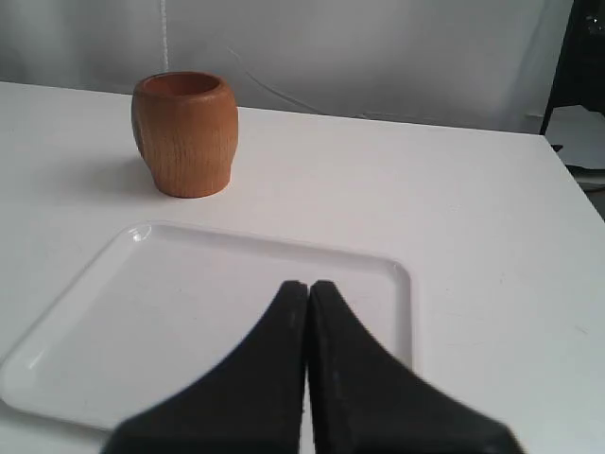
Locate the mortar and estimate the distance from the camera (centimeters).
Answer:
(184, 135), 43.8 centimeters

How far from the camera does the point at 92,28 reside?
749 millimetres

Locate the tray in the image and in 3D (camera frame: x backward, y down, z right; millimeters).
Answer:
(105, 303), at (-363, 73, -152)

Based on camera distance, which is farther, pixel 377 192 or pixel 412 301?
pixel 377 192

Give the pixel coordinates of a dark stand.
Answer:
(579, 66)

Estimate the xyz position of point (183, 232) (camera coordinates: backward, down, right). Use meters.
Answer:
(-0.439, 0.023, -0.110)

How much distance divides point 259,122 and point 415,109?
274 millimetres

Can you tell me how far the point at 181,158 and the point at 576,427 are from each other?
1.243 ft

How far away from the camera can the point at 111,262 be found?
399 mm

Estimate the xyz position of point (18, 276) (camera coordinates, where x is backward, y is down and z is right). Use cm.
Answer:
(-38.1, 5.5, -22.9)

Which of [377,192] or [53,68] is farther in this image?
[53,68]

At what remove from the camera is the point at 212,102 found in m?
0.442

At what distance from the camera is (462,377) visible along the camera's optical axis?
1.067 ft

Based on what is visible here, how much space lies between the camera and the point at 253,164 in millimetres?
569

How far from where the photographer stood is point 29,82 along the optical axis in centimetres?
80.4

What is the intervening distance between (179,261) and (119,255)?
0.169 feet

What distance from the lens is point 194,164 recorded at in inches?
18.14

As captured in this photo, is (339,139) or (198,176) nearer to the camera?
(198,176)

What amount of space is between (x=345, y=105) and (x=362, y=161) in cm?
23.5

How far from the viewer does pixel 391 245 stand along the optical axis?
0.448 meters
